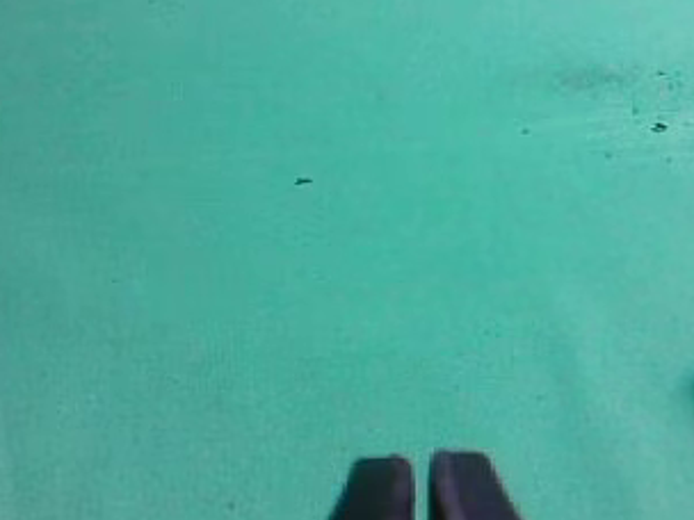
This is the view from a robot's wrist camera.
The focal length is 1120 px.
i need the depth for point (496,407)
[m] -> Looks like 0.302m.
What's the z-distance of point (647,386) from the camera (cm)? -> About 30.3cm from the camera.
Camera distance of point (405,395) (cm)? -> Somewhere near 30.8cm.
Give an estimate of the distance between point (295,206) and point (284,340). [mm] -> Roughly 65mm in a straight line.
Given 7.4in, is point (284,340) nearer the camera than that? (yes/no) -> No
